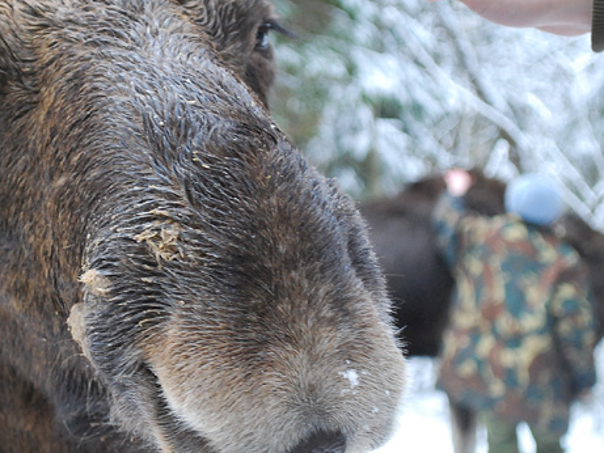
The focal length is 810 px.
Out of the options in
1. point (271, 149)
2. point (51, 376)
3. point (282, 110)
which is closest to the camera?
point (271, 149)

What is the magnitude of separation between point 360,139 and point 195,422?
1064cm

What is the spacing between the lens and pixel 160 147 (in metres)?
1.52

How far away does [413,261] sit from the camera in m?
7.68

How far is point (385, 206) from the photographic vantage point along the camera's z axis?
817 centimetres

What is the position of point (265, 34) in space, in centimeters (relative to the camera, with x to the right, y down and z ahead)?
(-10, -51, 216)

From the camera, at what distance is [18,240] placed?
5.93 feet

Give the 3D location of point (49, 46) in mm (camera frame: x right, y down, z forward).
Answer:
(-549, -392, 1716)

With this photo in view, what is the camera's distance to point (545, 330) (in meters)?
5.93

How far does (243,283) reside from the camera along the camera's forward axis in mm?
1327

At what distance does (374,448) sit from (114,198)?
2.13 ft

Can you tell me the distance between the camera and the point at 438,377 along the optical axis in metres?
6.91

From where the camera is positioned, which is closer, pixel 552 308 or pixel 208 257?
pixel 208 257

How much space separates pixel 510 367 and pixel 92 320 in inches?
198

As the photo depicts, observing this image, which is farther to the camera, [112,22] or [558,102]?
[558,102]

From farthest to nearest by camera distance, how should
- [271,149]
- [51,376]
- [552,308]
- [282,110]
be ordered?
[282,110] > [552,308] > [51,376] > [271,149]

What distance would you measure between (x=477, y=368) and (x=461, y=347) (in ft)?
0.67

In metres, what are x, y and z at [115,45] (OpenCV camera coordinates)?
(-0.40, -0.39, 1.69)

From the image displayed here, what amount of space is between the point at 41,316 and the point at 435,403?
1064cm

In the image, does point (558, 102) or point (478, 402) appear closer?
point (478, 402)

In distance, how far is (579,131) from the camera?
13007 millimetres

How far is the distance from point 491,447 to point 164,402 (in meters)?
5.68

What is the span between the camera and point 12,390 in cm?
205
